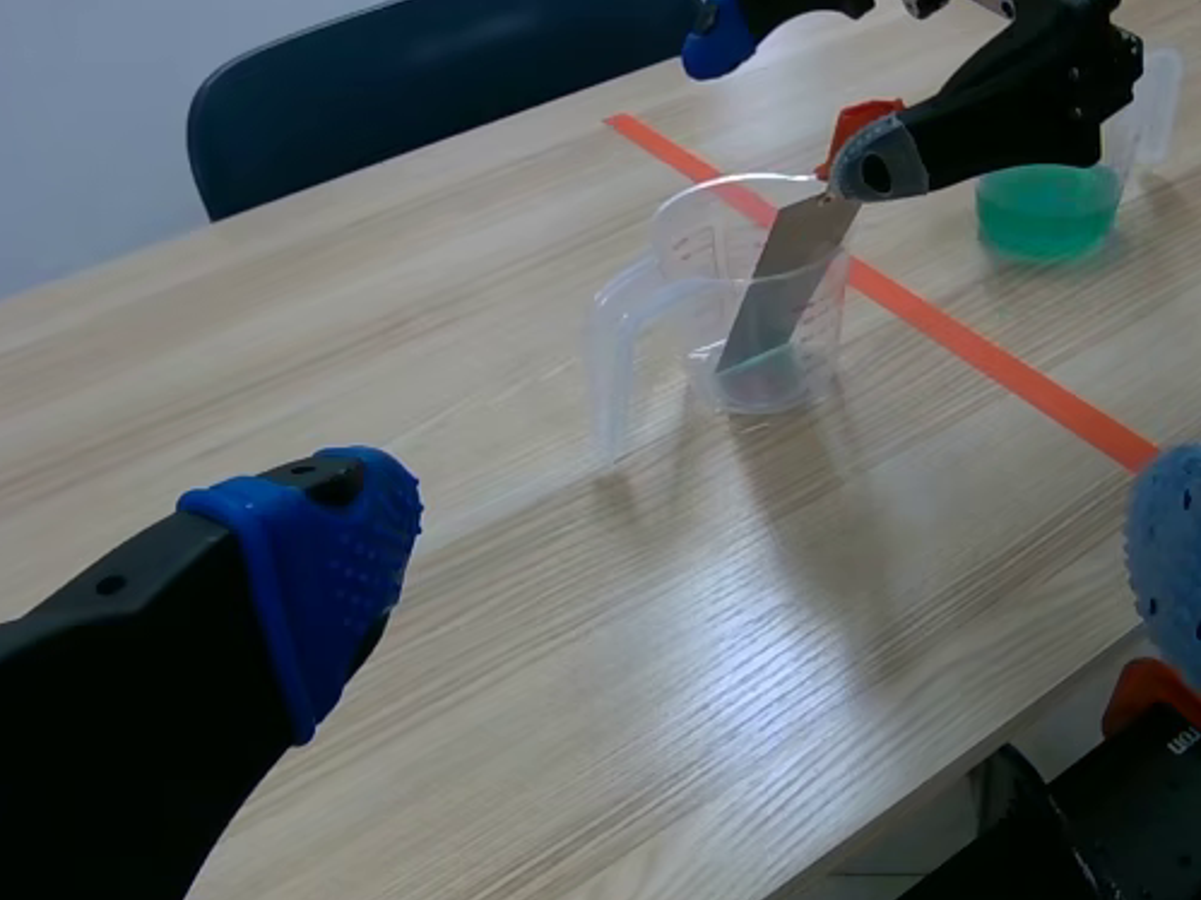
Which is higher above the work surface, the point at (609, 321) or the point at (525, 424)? It's the point at (609, 321).
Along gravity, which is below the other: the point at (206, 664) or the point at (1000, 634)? It's the point at (1000, 634).
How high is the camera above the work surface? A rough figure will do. It's 30 cm up.
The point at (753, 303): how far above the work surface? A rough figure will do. Its height is 7 cm.
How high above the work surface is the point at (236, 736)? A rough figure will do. It's 23 cm up.
